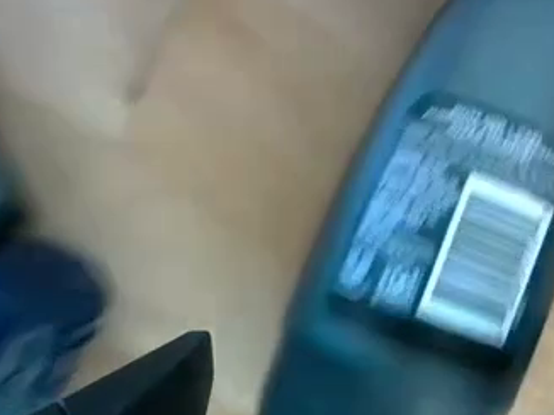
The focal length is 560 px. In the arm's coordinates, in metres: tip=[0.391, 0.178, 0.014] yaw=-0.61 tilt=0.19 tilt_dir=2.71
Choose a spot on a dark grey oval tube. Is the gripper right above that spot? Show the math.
Dark grey oval tube: pixel (469, 254)
Where the gripper would land: (403, 360)
Offset right in the picture ≈ 0.011 m
Offset up in the picture ≈ 0.028 m
Picture right, in the arm's axes = (cos(yaw), sin(yaw)) = (cos(-0.61), sin(-0.61)) = (0.820, -0.573)
Picture up, in the arm's axes = (-sin(yaw), cos(yaw)) = (0.573, 0.820)
Move = offset right · picture right + offset up · picture up = 0.011 · (0.820, -0.573) + 0.028 · (0.573, 0.820) = (0.025, 0.017) m
Goal = tip + move = (0.391, 0.178) + (0.025, 0.017) = (0.416, 0.195) m
Distance to move = √(0.025² + 0.017²) = 0.030 m
Lined up (within 0.02 m)? 0.030 ≥ 0.02, so no
